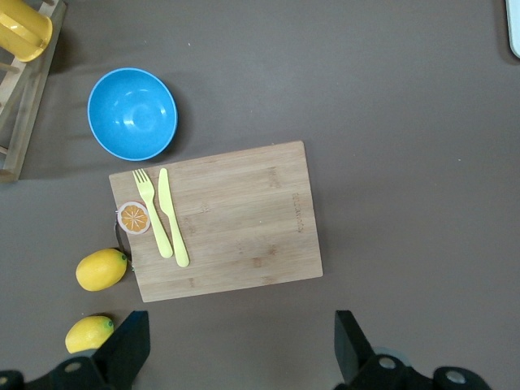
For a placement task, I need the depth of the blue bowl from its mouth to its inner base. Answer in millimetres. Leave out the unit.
39
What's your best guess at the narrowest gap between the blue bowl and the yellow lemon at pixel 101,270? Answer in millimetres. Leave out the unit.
160
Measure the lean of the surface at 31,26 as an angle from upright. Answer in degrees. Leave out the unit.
13
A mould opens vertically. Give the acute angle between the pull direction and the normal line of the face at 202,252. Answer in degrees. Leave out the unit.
1
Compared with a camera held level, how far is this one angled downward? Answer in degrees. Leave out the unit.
80
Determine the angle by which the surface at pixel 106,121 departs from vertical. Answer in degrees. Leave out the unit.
43
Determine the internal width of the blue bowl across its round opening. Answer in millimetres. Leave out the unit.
123
